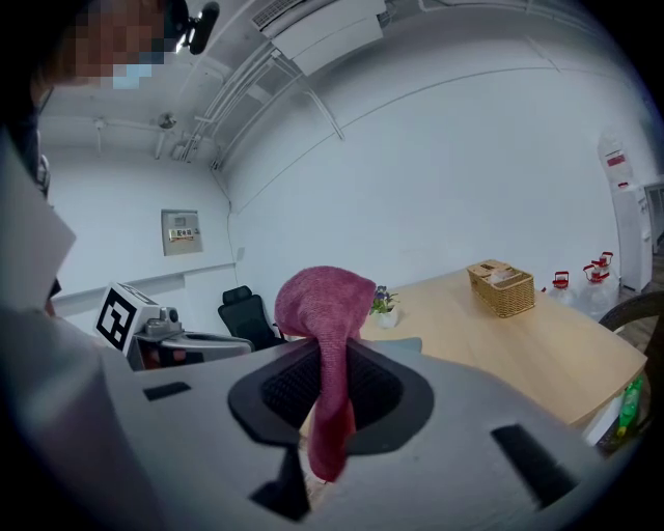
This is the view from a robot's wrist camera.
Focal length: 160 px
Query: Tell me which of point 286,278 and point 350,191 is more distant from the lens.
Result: point 286,278
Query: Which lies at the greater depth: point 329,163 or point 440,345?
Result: point 329,163
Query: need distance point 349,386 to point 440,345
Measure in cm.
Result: about 40 centimetres
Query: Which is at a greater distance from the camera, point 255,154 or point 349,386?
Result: point 255,154
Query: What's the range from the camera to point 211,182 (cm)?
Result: about 190 centimetres
